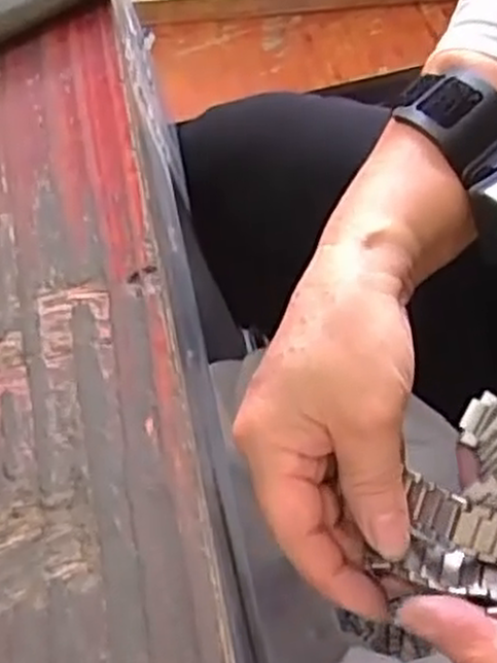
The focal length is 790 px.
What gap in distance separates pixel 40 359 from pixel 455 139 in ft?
0.576

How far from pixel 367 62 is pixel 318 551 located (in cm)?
41.1

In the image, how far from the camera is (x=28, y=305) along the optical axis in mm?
297

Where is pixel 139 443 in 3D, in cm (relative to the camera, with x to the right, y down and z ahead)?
(-3.5, 3.5, 27.3)

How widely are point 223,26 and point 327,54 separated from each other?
0.087 m

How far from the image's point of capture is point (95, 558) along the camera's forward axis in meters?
0.264

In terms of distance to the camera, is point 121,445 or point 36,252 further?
point 36,252

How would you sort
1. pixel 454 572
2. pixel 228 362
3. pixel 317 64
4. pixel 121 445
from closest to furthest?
pixel 121 445 → pixel 454 572 → pixel 317 64 → pixel 228 362

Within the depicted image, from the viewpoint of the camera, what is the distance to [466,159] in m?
0.306

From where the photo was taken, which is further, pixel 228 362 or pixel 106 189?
pixel 228 362

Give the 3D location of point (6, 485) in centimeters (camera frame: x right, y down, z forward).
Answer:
(-7.6, 4.8, 27.6)

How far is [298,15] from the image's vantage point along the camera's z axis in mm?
602

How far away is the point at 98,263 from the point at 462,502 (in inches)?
6.17

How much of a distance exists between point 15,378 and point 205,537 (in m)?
0.086

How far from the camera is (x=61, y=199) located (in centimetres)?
31.2

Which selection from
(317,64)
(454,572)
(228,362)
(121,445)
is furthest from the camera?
(228,362)

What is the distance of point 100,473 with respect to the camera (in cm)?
27.2

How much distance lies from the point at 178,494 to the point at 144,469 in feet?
0.045

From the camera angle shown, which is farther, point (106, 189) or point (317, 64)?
point (317, 64)

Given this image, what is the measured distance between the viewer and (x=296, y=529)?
0.285 metres

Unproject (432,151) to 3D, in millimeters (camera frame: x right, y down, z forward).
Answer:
(73, -71, 304)

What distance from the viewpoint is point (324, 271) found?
0.291m

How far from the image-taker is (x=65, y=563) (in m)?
0.265
